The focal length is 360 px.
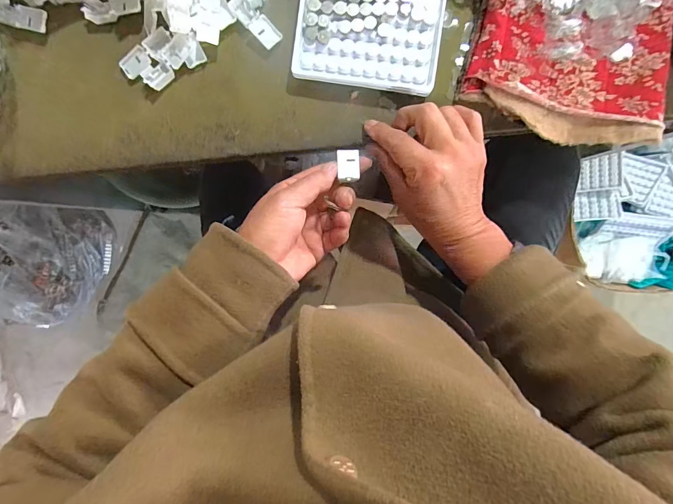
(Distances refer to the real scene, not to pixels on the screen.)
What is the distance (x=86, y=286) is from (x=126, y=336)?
83.9 cm

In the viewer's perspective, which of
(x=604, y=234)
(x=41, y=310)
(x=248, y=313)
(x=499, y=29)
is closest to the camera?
(x=248, y=313)

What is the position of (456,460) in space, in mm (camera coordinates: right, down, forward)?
(54, 93, 167)

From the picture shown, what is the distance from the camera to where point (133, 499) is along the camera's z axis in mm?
165

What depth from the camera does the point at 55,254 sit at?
0.889 m

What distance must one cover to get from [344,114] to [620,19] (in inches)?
10.07

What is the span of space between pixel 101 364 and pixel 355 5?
0.355 m

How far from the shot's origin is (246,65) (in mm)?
339

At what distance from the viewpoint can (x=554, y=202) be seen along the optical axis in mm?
395

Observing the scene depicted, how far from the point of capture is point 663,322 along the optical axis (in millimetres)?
1096

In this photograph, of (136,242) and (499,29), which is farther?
(136,242)

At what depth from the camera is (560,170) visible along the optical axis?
15.15 inches

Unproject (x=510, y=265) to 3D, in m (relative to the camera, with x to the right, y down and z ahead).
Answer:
(0.142, 0.011, 0.299)

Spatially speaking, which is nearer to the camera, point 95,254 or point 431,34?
point 431,34

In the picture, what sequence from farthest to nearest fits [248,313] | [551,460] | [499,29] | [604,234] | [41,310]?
[41,310]
[604,234]
[499,29]
[248,313]
[551,460]

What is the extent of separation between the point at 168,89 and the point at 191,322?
0.225 m

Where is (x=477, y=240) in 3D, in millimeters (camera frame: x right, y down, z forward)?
(122, -11, 316)

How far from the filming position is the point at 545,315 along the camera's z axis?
0.284 metres

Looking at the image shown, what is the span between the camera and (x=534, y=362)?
291mm

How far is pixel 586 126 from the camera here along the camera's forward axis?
0.323m

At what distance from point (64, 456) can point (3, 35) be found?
36.8 cm

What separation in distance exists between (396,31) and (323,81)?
7.8 centimetres

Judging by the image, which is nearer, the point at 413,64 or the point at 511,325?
the point at 511,325
